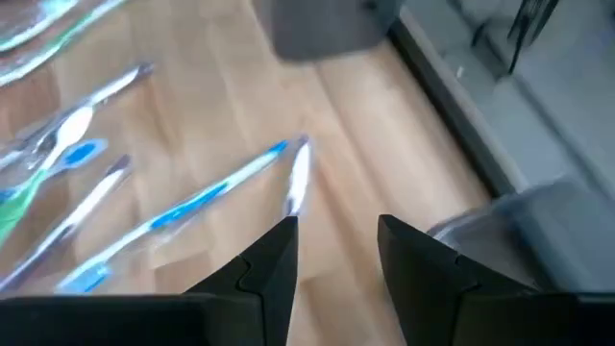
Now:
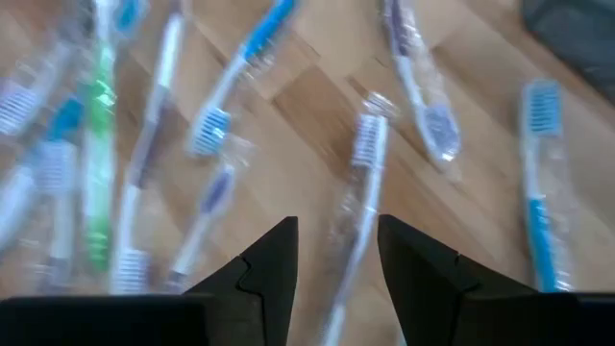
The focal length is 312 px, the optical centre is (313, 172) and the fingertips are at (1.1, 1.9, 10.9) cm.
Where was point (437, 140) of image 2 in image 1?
out of view
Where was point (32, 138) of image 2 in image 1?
out of view
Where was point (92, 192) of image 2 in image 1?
out of view
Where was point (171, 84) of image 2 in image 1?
[83, 222]
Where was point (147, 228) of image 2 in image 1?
out of view
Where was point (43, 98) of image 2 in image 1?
out of view
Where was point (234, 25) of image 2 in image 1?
[170, 192]
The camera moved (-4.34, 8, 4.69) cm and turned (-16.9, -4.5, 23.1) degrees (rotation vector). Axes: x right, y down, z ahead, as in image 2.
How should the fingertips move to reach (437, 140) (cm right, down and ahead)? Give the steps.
Same point in image 1: out of view, so can't triangulate
Depth ≈ 16.8 cm
Right of the camera = (x − centre x) × depth / focal length = (437 − 313) × 16.8 / 312 = 6.7 cm
Down from the camera = (y − centre y) × depth / focal length = (140 − 172) × 16.8 / 312 = -1.7 cm
From the fingertips = (right, down, depth) − fingertips = (6.7, -1.7, 16.8) − (1.1, 1.9, 10.9) = (5.6, -3.6, 5.9) cm
Between the fingers? no
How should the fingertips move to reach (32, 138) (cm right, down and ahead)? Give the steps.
Same point in image 1: out of view, so can't triangulate
Depth ≈ 18.6 cm
Right of the camera ≈ -17.1 cm
Down from the camera ≈ -2.0 cm
From the fingertips = (right, down, depth) − fingertips = (-17.1, -2.0, 18.6) − (1.1, 1.9, 10.9) = (-18.2, -3.9, 7.7) cm
Between the fingers? no
